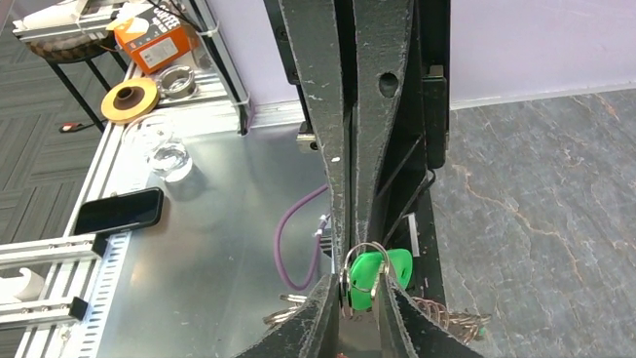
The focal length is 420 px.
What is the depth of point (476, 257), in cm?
59.8
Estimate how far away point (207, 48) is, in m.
0.676
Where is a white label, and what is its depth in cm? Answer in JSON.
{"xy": [158, 53], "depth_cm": 89.1}
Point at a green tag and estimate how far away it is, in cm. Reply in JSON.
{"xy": [364, 268], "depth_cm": 15.9}
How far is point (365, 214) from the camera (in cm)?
15.9
